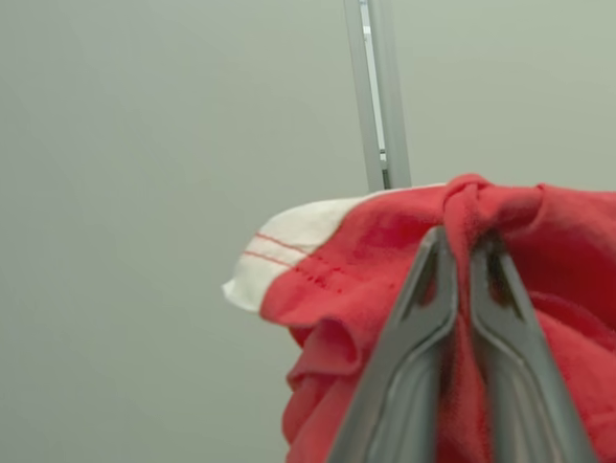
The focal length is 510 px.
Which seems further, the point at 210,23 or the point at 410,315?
the point at 210,23

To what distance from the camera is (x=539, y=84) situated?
3.275 ft

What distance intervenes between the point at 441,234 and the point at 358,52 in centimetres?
83.1

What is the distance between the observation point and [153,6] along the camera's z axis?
2.500 feet

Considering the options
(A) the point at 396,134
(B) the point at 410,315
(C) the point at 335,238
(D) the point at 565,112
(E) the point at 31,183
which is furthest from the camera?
(D) the point at 565,112

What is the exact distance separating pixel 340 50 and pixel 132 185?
38.0 cm

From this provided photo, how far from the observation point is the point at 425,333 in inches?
2.95

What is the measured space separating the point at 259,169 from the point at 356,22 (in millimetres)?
303

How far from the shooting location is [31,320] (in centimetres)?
71.5

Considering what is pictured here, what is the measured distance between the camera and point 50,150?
0.720 meters

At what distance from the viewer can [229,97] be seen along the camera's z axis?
2.608 feet

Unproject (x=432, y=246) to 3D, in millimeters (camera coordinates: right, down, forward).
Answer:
(22, 3, 87)

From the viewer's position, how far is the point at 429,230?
92mm

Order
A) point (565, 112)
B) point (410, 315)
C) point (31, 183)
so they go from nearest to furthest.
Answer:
1. point (410, 315)
2. point (31, 183)
3. point (565, 112)

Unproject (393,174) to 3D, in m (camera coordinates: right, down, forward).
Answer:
(0.148, -0.100, 0.884)

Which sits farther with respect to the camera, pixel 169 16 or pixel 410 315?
pixel 169 16

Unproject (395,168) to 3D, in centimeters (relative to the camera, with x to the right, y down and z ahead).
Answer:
(15.3, -11.1, 88.9)

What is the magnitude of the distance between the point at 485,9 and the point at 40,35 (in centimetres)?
73.9

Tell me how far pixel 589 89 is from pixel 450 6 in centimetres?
40.2

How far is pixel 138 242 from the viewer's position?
2.475 ft

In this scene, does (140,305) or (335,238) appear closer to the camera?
(335,238)

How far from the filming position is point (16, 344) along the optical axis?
70.8 centimetres

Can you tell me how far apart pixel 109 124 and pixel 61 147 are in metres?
0.062
